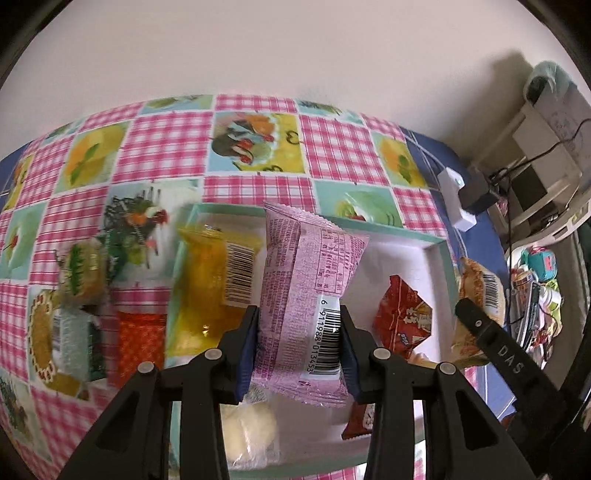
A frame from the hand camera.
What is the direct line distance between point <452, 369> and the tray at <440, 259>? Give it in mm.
231 mm

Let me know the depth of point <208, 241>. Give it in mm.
158 mm

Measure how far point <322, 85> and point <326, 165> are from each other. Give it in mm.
166 mm

